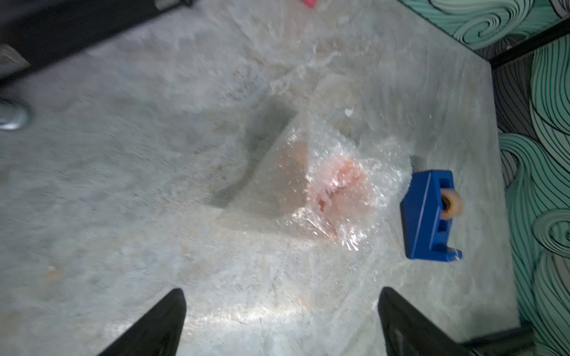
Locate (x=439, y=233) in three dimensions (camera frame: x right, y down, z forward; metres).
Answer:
(0.290, 0.091, 0.364)

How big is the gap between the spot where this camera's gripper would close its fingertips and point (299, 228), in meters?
0.124

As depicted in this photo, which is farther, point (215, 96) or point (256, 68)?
point (256, 68)

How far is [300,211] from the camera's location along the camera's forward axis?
21.1cm

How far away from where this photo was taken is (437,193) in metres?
0.358

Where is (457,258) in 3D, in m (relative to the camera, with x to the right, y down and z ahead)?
(0.308, 0.128, 0.347)

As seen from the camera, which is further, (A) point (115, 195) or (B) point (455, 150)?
(B) point (455, 150)

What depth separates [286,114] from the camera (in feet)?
1.047

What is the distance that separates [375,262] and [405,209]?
119 mm

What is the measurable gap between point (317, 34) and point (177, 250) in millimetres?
399

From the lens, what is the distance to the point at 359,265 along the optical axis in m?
0.336

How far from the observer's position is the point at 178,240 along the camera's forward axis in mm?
238

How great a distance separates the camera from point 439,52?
0.517 m

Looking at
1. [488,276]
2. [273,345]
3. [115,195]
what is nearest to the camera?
[115,195]

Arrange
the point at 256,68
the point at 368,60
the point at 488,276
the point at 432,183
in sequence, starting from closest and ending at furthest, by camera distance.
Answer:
1. the point at 256,68
2. the point at 432,183
3. the point at 368,60
4. the point at 488,276

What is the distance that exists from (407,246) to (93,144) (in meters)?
0.506

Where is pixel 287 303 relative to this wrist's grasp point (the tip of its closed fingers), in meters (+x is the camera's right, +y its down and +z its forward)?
(0.009, 0.112, 0.185)

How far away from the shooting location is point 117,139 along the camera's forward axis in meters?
0.230

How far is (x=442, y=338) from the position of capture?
0.064m

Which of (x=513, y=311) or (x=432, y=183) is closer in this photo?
(x=432, y=183)

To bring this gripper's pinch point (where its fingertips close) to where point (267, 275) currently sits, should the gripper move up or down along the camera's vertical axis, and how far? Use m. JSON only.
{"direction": "down", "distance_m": 0.072}

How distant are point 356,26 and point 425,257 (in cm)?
44.1

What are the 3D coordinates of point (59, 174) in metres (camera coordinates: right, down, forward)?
(-0.232, -0.006, 0.208)

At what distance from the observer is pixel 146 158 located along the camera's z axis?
0.237m

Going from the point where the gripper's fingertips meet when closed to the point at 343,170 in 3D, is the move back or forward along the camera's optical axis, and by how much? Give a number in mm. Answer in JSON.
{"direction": "forward", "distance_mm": 135}

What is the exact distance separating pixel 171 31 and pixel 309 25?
0.231 m

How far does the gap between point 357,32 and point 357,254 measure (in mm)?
405
